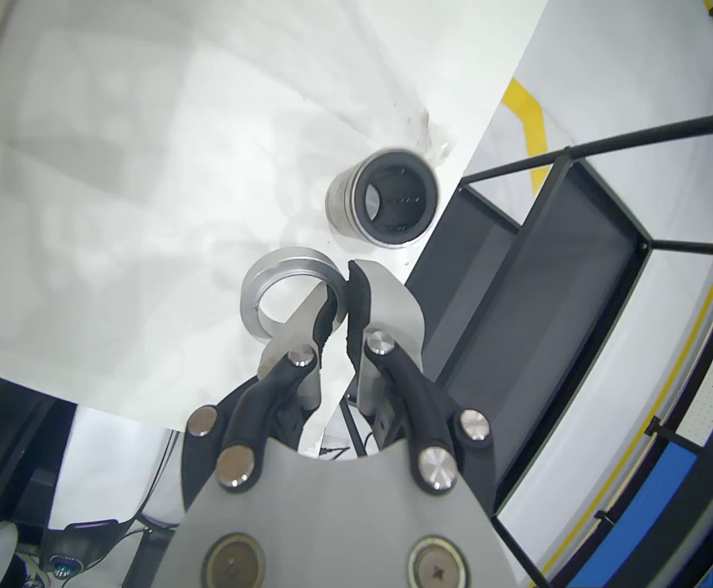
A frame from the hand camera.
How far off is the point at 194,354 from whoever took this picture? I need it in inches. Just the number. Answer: 8.0
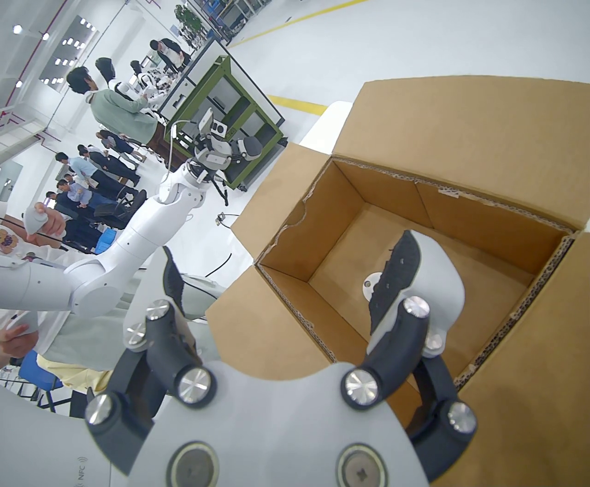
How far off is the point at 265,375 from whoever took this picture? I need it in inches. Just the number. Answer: 10.5
